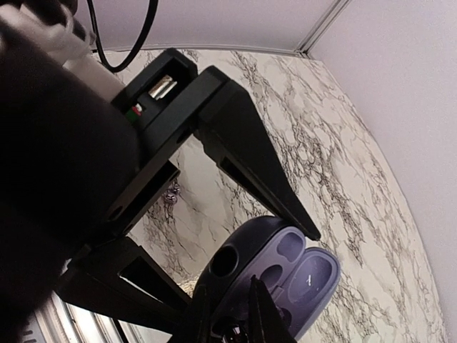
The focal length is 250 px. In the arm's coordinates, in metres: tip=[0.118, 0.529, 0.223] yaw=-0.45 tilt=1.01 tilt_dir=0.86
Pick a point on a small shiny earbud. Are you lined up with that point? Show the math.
Small shiny earbud: pixel (234, 334)
Going straight down, the gripper lands at: (225, 294)
Gap right in the picture ≈ 0.006 m
Gap up in the picture ≈ -0.018 m
Picture right, in the arm's axes = (cos(yaw), sin(yaw)) = (cos(-0.45), sin(-0.45)) = (0.900, -0.435)
Picture up, in the arm's axes = (-sin(yaw), cos(yaw)) = (0.435, 0.900)
Move = gap right × picture right + gap up × picture up = 0.006 × (0.900, -0.435) + (-0.018) × (0.435, 0.900) = (-0.002, -0.019) m
Target = tip + move = (0.118, 0.529) + (-0.002, -0.019) = (0.116, 0.510) m
Distance to move = √((-0.002)² + (-0.019)²) = 0.019 m
Lined up (within 0.02 m)? 0.019 < 0.02, so yes
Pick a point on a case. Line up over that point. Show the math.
Case: pixel (285, 250)
Going straight down, the gripper lands at: (225, 294)
Gap right in the picture ≈ 0.026 m
Gap up in the picture ≈ 0.019 m
Picture right, in the arm's axes = (cos(yaw), sin(yaw)) = (cos(-0.45), sin(-0.45)) = (0.900, -0.435)
Picture up, in the arm's axes = (-sin(yaw), cos(yaw)) = (0.435, 0.900)
Move = gap right × picture right + gap up × picture up = 0.026 × (0.900, -0.435) + 0.019 × (0.435, 0.900) = (0.032, 0.006) m
Target = tip + move = (0.118, 0.529) + (0.032, 0.006) = (0.150, 0.535) m
Distance to move = √(0.032² + 0.006²) = 0.033 m
Lined up before the move (within 0.02 m)? 0.033 ≥ 0.02, so no
